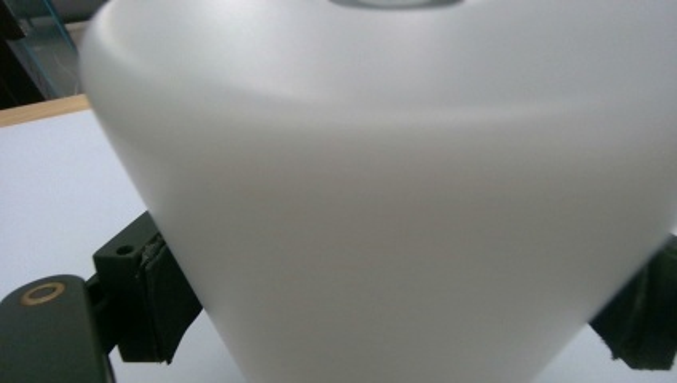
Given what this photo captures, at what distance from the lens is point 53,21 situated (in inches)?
52.41

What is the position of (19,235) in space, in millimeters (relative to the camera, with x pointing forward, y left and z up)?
(192, 178, -24)

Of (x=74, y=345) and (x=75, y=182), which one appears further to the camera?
(x=75, y=182)

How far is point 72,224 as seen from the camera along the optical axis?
7.72 inches

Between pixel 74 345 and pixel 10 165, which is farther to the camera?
pixel 10 165

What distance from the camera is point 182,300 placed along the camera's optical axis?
0.263 ft

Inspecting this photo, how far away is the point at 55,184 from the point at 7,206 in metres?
0.026

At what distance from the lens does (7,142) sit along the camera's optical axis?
26.4cm

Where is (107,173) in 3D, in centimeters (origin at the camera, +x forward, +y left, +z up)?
(23.0, 15.4, 1.2)

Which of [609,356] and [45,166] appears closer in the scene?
[609,356]

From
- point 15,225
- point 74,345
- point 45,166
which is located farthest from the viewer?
point 45,166

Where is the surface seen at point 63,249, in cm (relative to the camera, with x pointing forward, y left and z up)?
(18.2, 14.6, -3.1)

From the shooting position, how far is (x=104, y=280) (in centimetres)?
6.9

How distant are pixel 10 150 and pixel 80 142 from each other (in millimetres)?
49

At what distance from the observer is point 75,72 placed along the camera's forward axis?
55.15 inches

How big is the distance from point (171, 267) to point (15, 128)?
0.315 meters

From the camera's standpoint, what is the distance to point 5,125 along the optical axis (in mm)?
294

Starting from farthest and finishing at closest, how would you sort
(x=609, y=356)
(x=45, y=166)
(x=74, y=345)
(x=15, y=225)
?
(x=45, y=166)
(x=15, y=225)
(x=609, y=356)
(x=74, y=345)

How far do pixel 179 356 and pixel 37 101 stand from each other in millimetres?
1308

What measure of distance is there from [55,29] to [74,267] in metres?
1.652

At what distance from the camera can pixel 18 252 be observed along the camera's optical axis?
18.3 centimetres

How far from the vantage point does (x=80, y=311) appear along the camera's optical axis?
0.060m

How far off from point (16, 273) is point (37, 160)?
0.111m
